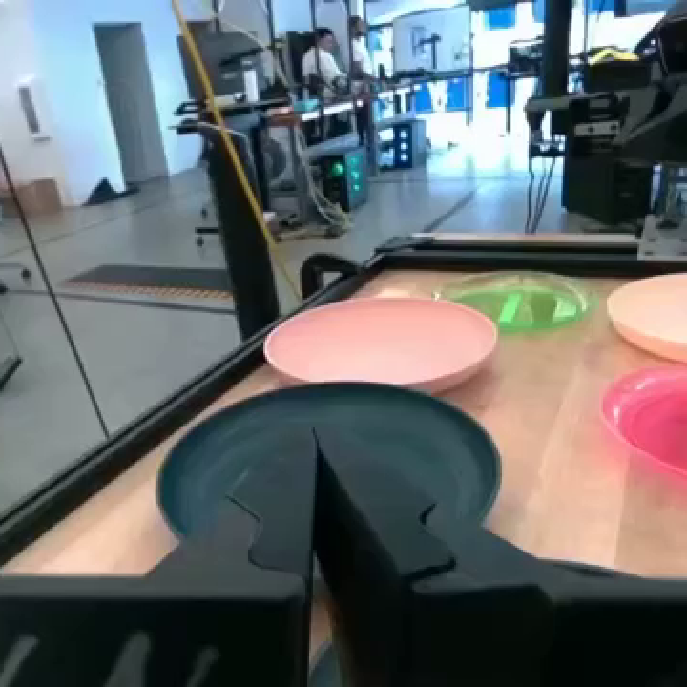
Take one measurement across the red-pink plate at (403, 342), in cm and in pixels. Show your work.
Physical span: about 19.0 cm
Opposite edges: (270, 334), (493, 350)
Span in the image = sqrt((493 - 270)^2 + (350 - 334)^2) = 224 px
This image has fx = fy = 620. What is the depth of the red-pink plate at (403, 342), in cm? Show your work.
Depth = focal length * physical span / span in the image = 620 * 19.0 / 224 = 52.6 cm
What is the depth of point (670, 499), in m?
0.333
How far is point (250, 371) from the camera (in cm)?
55.2
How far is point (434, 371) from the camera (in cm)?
50.9
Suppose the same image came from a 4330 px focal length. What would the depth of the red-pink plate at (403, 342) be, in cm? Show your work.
Depth = focal length * physical span / span in the image = 4330 * 19.0 / 224 = 367.3 cm
